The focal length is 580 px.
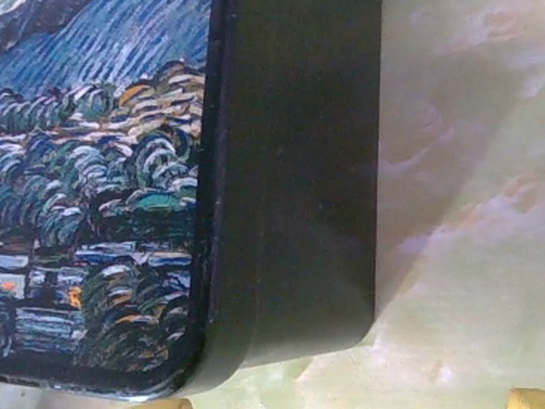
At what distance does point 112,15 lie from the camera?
0.112 meters

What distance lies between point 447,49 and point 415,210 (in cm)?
4.9

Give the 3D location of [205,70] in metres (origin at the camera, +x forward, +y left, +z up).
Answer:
(0.099, 0.011, 0.023)

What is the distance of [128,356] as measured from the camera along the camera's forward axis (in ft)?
0.321

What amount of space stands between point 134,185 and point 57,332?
0.030 metres

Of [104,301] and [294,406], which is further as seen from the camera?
[294,406]

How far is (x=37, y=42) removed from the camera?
4.77 inches

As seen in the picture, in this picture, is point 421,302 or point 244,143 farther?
point 421,302

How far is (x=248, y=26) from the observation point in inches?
4.07

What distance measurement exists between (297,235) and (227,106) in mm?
35

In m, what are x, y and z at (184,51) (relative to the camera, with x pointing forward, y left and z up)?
(0.101, 0.015, 0.026)

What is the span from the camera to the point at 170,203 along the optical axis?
98 mm

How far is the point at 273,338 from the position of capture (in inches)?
4.49

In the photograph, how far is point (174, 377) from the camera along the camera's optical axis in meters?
0.093

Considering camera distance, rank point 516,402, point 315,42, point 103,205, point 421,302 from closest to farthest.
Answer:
point 516,402 → point 103,205 → point 315,42 → point 421,302

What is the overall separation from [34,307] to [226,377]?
3.8 centimetres

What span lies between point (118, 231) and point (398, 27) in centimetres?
11.4

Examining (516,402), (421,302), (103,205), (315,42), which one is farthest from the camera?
(421,302)

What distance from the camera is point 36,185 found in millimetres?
115

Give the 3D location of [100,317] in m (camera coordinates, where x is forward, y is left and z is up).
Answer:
(0.102, 0.029, -0.019)

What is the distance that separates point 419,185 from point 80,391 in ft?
0.343

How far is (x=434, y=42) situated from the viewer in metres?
0.169

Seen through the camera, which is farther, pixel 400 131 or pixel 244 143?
pixel 400 131
